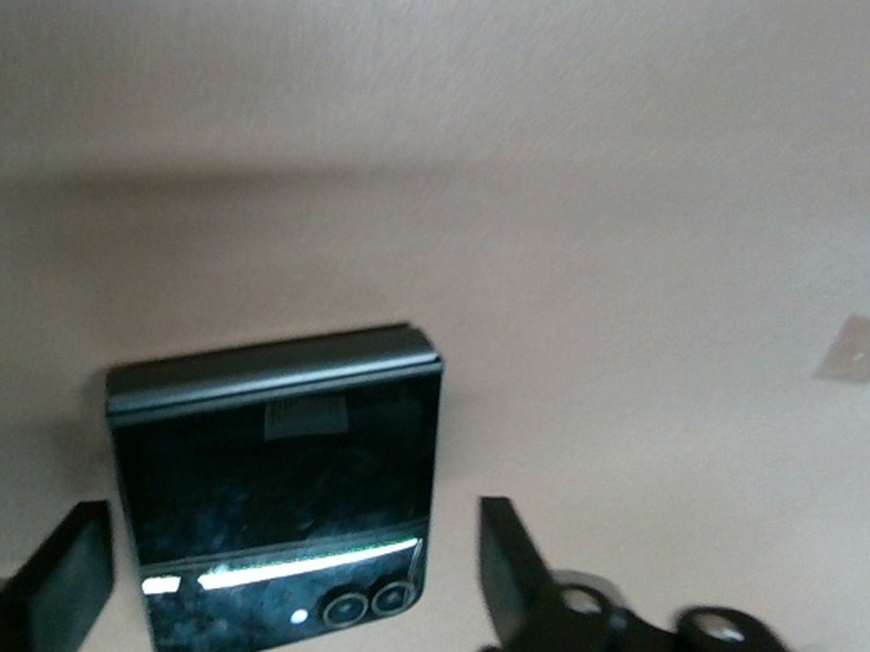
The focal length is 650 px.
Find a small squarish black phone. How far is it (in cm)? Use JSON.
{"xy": [277, 490], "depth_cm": 14.6}
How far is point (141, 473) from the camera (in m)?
0.136
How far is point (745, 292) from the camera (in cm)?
18.5
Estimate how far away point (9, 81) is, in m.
0.112
